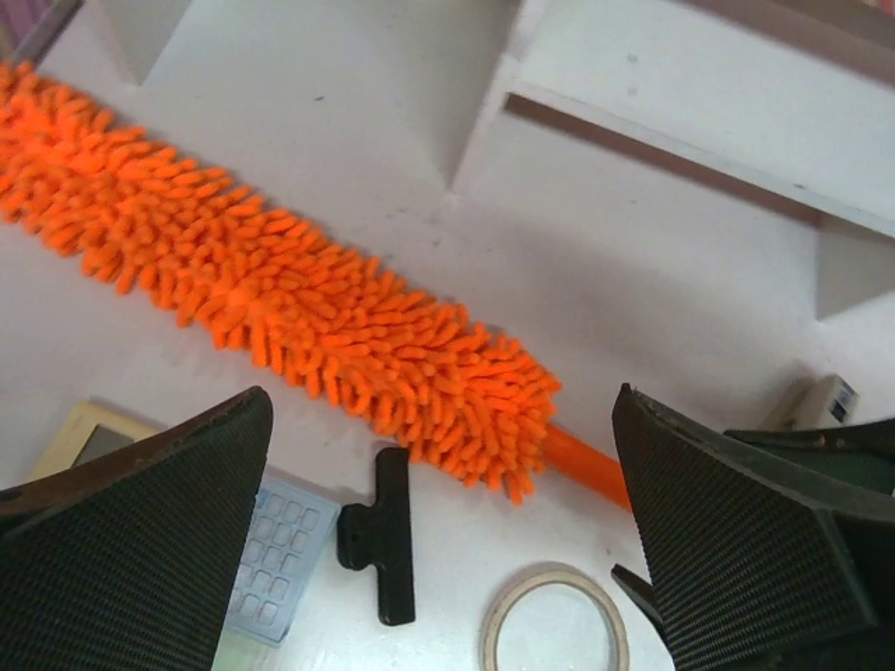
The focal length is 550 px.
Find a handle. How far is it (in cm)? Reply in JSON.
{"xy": [574, 457], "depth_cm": 34.2}
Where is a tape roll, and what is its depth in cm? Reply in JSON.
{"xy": [554, 573], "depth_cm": 33.9}
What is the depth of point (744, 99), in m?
0.334
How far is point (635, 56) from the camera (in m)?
0.326
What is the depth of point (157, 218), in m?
0.327
